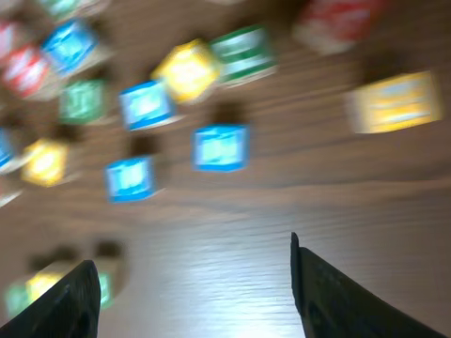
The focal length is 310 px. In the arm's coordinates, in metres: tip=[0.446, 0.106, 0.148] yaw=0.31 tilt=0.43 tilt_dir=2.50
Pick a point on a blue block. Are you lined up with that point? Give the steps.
Blue block: at (220, 139)
Spot straight below the gripper: (238, 196)
Gap right in the image ~ -0.009 m
Gap up in the image ~ 0.046 m
Image right, in the arm's axes = (cos(yaw), sin(yaw)) = (cos(0.31), sin(0.31)) = (0.952, 0.305)
Image up, in the arm's axes = (-sin(yaw), cos(yaw)) = (-0.305, 0.952)
Move = gap right * image right + gap up * image up = -0.009 * (0.952, 0.305) + 0.046 * (-0.305, 0.952) = (-0.023, 0.041) m
Goal = tip + move = (0.446, 0.106) + (-0.023, 0.041) = (0.423, 0.147) m
Length of the move = sqrt((-0.023)**2 + 0.041**2) = 0.047 m
Lined up (within 0.02 m)? 0.047 >= 0.02, so no
